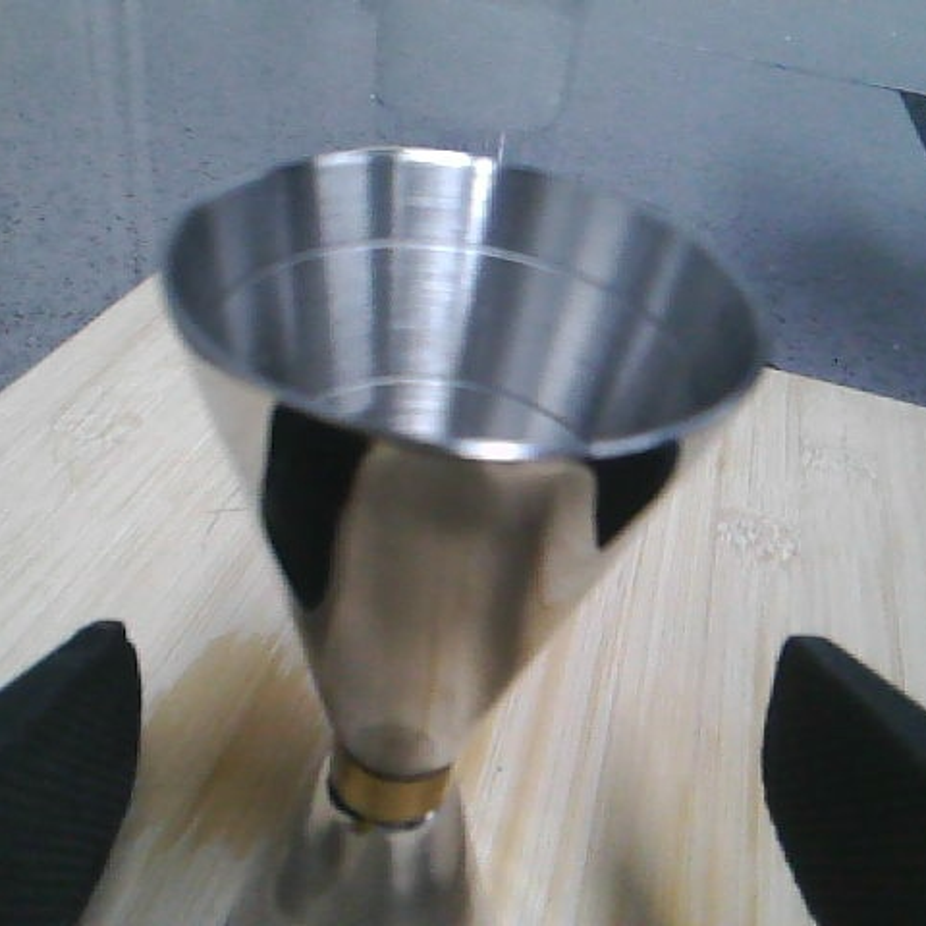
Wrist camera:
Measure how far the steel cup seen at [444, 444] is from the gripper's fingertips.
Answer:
0.066 metres.
